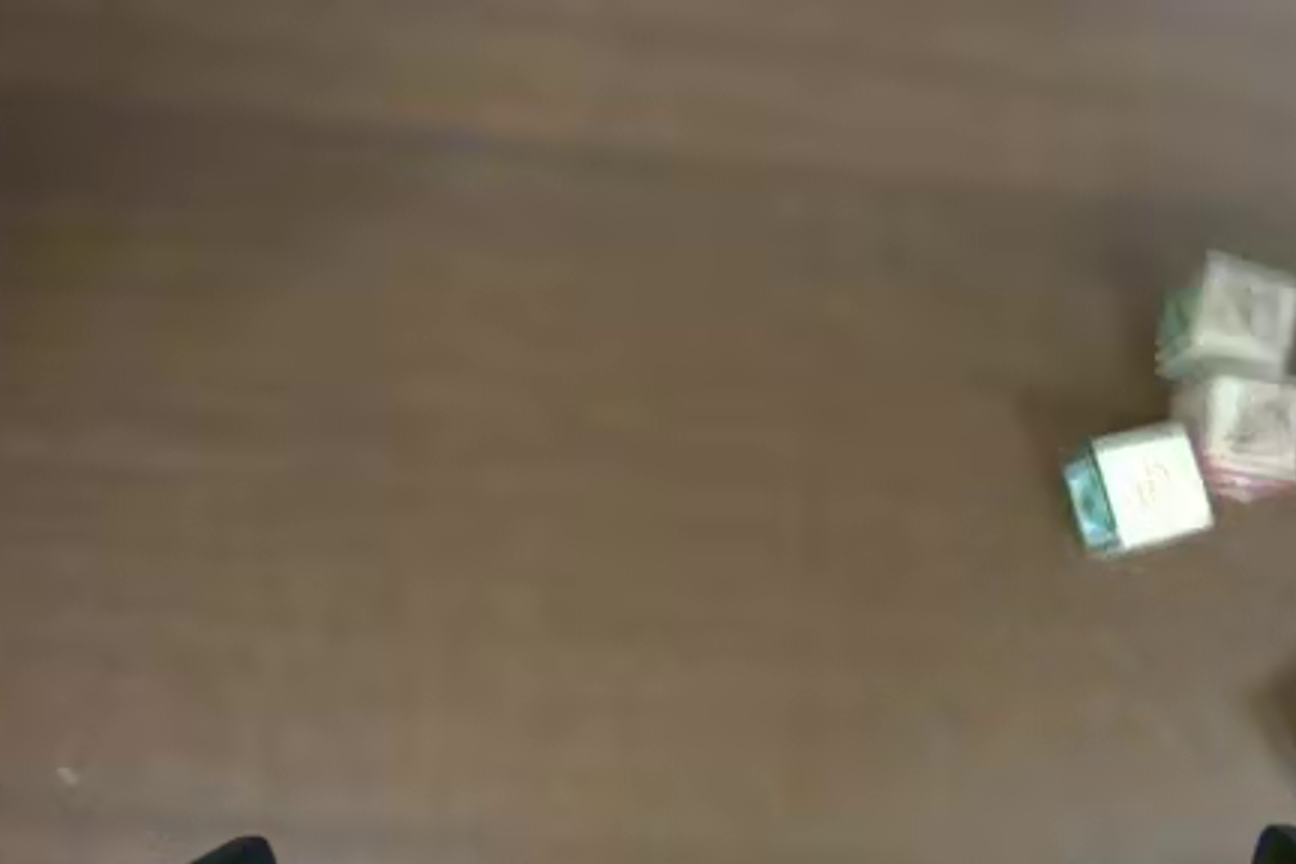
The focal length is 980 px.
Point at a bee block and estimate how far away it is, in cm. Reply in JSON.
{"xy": [1135, 481], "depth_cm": 29.7}
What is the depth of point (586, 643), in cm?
31.0
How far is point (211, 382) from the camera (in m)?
0.319
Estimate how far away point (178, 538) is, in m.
0.310
